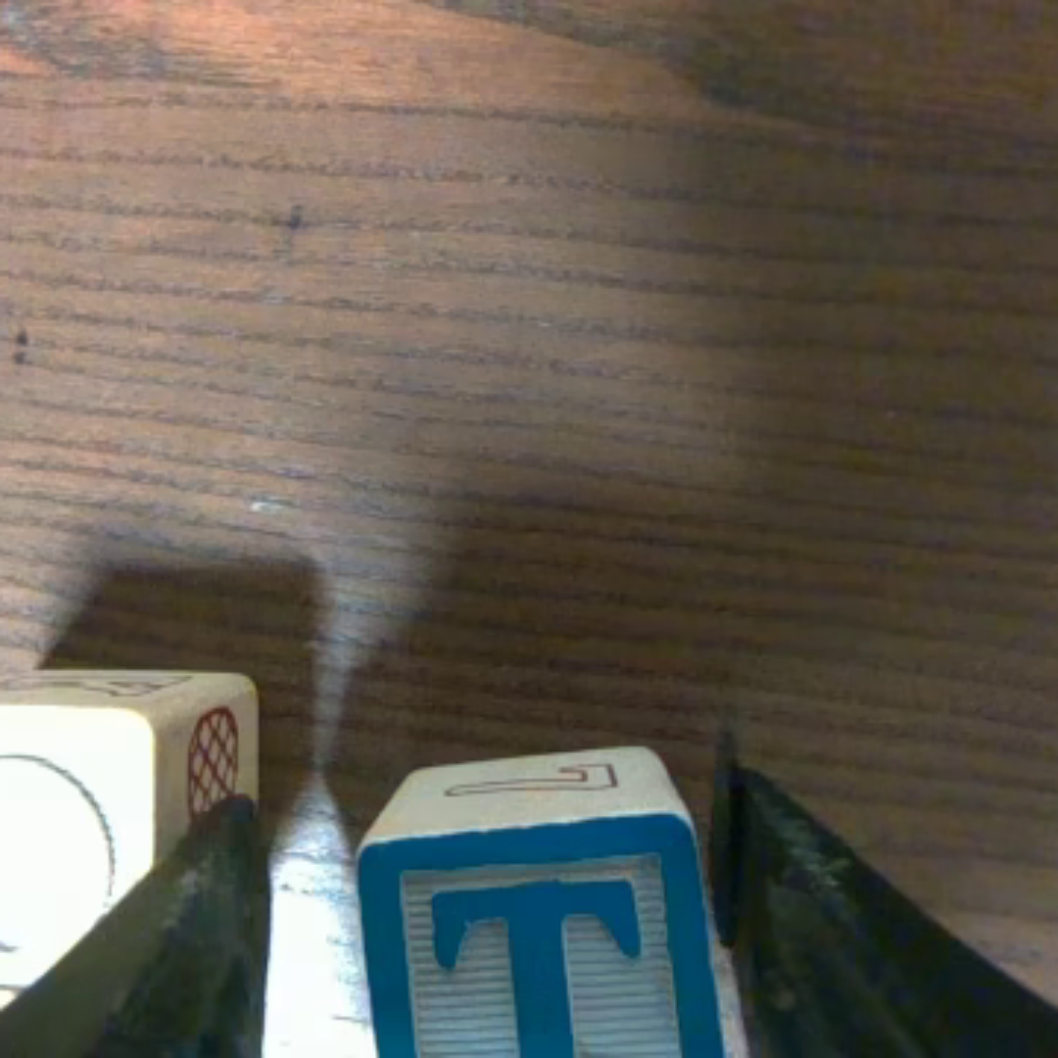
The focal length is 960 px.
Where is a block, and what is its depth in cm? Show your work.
Location: (527, 865)
Opposite edges: (366, 932), (702, 899)
Size in the image = √((702 - 366)² + (932 - 899)²) = 338 px
True size ≈ 2.8 cm
Depth = focal length · true size / size in the image = 960 · 2.8 / 338 = 8.0 cm
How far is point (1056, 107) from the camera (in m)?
0.111
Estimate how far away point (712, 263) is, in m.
0.114
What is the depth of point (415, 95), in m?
0.118
